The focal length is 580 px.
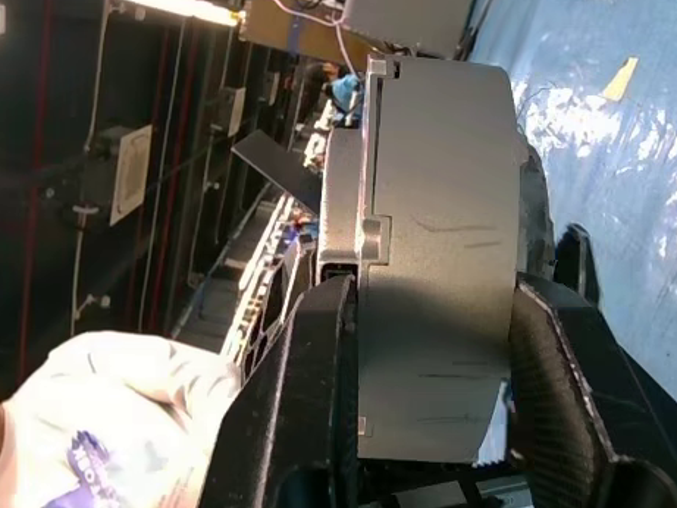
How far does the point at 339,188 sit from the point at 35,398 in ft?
3.253

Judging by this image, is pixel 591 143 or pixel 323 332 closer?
pixel 323 332

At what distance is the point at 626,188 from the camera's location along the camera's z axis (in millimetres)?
271

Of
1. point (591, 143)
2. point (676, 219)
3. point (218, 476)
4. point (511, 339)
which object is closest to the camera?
point (218, 476)

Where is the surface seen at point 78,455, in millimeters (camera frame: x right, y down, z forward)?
(-392, 305, 896)

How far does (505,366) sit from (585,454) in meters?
0.034

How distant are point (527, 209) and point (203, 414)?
876mm

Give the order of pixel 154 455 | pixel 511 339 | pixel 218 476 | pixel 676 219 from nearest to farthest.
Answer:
pixel 218 476 < pixel 511 339 < pixel 676 219 < pixel 154 455

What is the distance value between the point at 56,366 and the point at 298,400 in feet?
3.381

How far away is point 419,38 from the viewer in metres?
0.771

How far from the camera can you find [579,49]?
36.9cm

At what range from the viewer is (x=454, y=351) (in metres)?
0.096

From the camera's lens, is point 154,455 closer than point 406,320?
No

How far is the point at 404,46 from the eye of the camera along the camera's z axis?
786mm

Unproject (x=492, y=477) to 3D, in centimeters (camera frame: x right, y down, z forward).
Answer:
(4.2, 6.0, 15.6)

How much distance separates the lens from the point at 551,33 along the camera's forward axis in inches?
16.90

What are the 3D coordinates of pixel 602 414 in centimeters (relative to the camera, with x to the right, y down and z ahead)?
(2.9, 1.8, 6.3)

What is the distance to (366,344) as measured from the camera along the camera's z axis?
97 millimetres

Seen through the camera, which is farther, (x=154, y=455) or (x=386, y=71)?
(x=154, y=455)

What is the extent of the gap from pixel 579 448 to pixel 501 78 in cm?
6.7

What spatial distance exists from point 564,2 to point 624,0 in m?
0.110

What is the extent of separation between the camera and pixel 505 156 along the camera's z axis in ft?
0.314

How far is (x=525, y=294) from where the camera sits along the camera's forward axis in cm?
8.8
